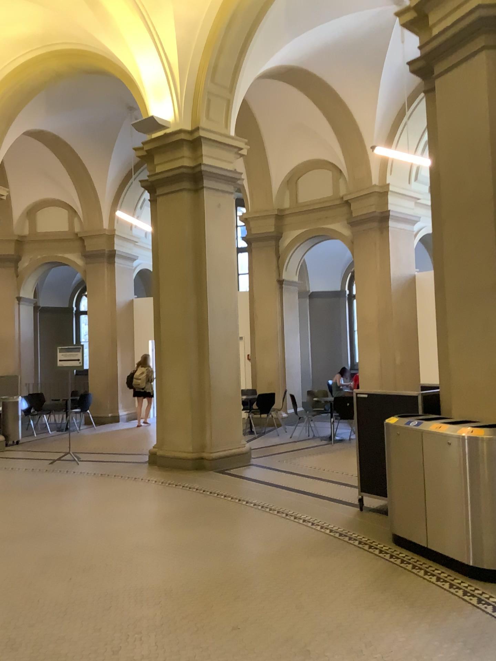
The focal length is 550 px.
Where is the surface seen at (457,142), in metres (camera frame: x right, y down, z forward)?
(1.74, -1.50, 4.57)

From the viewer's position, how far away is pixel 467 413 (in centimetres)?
450

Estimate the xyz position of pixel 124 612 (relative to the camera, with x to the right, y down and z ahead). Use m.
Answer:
(-0.75, 1.77, 3.38)

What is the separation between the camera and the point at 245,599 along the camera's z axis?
348cm

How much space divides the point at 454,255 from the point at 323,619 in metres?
3.01

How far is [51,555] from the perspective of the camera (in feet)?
14.1

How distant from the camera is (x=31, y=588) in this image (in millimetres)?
3711

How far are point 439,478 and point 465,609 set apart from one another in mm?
876

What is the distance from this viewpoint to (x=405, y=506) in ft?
13.8

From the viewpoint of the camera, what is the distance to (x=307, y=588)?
11.8 feet

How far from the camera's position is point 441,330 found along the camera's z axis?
4.78 m

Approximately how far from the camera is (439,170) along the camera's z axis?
471cm

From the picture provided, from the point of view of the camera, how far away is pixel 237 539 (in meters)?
4.57

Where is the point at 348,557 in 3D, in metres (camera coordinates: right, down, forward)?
(0.75, 1.74, 4.09)
